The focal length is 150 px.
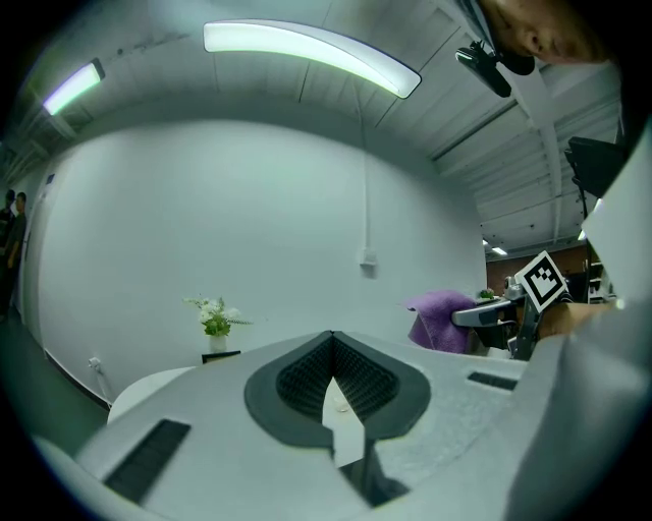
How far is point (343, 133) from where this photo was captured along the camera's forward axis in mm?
1052

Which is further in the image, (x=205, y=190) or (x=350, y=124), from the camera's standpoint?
(x=350, y=124)

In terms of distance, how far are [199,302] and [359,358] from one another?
0.808m

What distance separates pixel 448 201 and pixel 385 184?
1.013m

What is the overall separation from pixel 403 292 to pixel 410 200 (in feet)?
2.527

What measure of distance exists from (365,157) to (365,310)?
1.140 meters

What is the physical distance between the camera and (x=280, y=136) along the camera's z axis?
2.786 feet

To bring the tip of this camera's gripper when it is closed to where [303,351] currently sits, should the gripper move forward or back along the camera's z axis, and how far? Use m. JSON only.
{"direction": "back", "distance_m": 0.033}

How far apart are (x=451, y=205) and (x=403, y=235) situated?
1076 mm

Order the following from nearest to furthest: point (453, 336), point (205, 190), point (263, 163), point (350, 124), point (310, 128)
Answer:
point (453, 336) → point (205, 190) → point (263, 163) → point (310, 128) → point (350, 124)

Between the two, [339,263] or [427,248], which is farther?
[427,248]

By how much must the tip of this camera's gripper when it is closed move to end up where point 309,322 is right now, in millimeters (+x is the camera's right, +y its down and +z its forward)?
(-106, 275, 635)

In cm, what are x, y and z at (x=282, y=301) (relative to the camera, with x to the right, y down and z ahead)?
(-22.3, 21.5, 71.8)

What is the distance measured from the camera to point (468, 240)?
4.931ft

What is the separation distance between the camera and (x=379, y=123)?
1071 mm

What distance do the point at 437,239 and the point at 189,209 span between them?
182.9cm

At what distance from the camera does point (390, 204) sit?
3.545 ft

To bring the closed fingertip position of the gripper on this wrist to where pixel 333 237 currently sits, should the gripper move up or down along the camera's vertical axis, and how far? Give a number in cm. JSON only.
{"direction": "up", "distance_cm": 16.9}

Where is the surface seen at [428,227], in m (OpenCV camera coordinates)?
(0.889, -0.272, 1.214)

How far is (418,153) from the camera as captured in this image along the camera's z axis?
4.281ft

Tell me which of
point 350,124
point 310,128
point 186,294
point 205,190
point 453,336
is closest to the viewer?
point 453,336

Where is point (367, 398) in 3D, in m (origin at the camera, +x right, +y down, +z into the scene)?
(0.022, 0.080, 0.068)

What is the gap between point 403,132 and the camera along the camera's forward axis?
1.110 meters

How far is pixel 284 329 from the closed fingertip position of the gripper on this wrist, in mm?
696

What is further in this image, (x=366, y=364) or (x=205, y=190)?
(x=205, y=190)

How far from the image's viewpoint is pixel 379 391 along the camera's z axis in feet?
0.197

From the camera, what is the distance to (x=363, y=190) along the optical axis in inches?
39.52
